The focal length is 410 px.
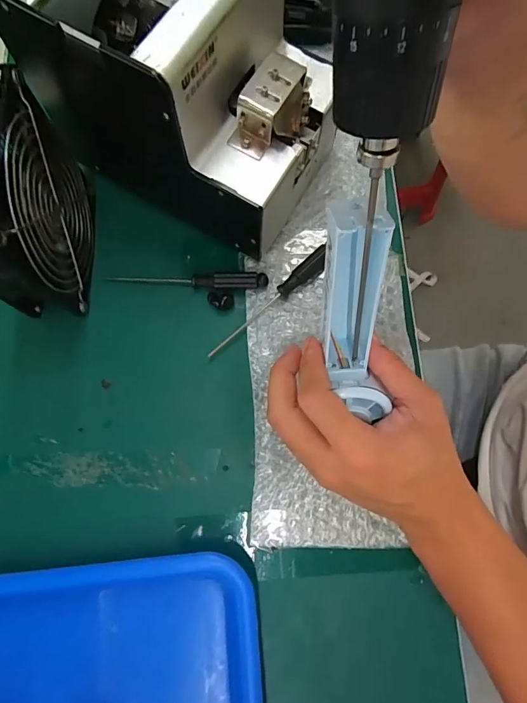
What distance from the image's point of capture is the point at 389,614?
27.4cm

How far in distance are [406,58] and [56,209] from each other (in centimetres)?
24.6

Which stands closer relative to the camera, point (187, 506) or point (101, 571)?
point (101, 571)

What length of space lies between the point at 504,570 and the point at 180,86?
32.1 cm

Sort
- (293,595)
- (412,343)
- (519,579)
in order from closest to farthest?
(519,579) → (293,595) → (412,343)

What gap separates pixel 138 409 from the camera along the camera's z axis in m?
0.304

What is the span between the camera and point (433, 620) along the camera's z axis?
270 mm

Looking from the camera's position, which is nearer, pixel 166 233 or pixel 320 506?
pixel 320 506

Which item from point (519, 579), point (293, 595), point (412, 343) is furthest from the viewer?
point (412, 343)

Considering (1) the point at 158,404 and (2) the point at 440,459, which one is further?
(1) the point at 158,404

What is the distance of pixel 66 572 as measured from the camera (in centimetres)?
25.4

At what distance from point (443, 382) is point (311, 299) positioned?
235 mm

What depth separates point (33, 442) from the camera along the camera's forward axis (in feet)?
0.972

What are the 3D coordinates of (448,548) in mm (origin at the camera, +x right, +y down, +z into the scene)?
(109, 116, 239)

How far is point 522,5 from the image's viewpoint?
0.119 metres

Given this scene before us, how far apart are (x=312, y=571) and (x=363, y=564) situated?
0.117 ft

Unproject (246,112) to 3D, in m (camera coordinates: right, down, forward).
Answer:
(-0.011, -0.149, 0.253)

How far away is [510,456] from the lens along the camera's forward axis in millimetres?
357

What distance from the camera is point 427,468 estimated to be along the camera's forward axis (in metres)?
0.232

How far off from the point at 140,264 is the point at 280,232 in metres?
0.120

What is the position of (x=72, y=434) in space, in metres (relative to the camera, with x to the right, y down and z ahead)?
(-0.141, 0.061, 0.299)

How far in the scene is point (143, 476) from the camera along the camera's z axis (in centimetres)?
29.3

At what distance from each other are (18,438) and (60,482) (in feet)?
0.148
